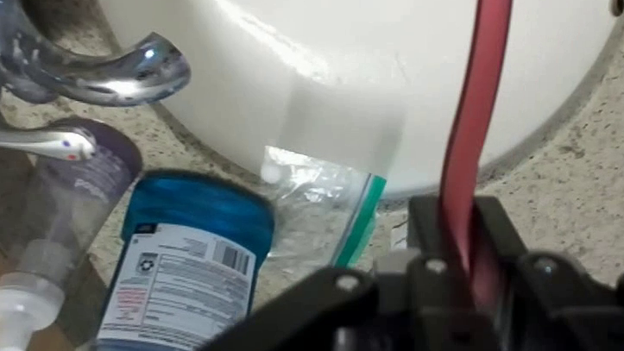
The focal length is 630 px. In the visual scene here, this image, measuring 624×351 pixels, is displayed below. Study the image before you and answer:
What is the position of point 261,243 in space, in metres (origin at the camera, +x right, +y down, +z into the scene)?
(-0.043, 0.058, 0.541)

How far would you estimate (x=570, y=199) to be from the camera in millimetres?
523

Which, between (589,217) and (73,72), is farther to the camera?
(589,217)

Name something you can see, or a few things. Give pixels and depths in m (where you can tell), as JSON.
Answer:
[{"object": "clear plastic bag", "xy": [311, 209]}, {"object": "pump bottle", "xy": [68, 202], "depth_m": 0.477}]

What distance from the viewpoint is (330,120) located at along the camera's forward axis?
0.59 m

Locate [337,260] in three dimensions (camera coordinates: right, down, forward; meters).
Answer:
(0.026, 0.083, 0.619)

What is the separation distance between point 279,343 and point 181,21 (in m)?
0.45

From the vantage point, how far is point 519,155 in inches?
19.77

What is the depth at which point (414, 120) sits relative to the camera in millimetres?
572

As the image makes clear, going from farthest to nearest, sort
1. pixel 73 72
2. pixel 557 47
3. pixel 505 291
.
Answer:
pixel 557 47
pixel 73 72
pixel 505 291

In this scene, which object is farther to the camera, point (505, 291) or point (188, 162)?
point (188, 162)

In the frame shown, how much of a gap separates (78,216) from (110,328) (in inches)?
3.41

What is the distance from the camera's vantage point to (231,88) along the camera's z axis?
1.830 ft

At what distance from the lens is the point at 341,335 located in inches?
4.54

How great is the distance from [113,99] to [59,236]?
146mm

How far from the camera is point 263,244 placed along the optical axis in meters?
0.54

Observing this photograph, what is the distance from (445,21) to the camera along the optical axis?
52.3cm

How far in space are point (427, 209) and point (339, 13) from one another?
0.41 m
